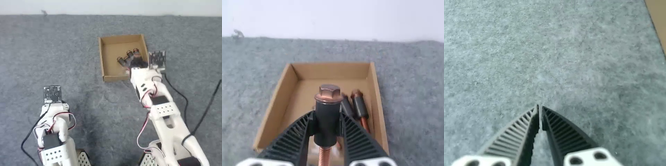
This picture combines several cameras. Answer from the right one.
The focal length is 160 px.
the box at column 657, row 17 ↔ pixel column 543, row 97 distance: 16.3 cm.
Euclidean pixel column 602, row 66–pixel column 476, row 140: 15.9 cm.
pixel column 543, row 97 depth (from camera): 17.3 cm.
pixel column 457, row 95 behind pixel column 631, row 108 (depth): 3.3 cm.
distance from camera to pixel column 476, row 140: 16.7 cm.
